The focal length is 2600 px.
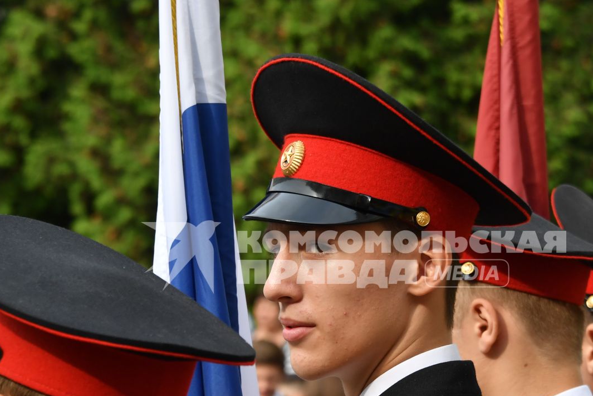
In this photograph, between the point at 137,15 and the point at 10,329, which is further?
the point at 137,15

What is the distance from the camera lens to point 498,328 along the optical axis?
5729 mm

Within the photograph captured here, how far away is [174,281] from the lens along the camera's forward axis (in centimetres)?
599

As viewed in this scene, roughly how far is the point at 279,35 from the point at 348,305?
15774 millimetres

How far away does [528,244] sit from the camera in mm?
5654

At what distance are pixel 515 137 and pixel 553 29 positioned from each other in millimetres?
11607

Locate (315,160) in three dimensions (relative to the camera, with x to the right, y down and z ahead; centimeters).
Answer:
(3, -7, 476)

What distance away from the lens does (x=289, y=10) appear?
2004 centimetres

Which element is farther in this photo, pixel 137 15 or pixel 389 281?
pixel 137 15

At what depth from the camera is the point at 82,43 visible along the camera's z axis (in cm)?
2205

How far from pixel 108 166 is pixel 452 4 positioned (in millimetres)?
3683

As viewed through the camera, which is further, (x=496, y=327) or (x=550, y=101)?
(x=550, y=101)

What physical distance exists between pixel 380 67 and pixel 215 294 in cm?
1355

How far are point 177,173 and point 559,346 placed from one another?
103cm

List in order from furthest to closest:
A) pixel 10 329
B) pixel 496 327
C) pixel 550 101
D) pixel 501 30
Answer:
pixel 550 101 > pixel 501 30 > pixel 496 327 > pixel 10 329

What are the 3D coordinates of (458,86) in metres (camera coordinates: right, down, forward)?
(1.23, -0.84, 19.69)

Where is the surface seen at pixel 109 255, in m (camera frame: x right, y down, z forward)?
(-0.29, 0.09, 4.01)

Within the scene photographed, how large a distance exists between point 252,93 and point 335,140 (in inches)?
16.3

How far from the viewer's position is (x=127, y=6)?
2253 cm

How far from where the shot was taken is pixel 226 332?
3.73 meters

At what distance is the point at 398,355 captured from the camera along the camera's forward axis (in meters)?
4.61

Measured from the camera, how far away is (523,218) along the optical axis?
196 inches

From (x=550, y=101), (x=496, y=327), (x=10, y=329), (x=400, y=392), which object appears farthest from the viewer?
(x=550, y=101)
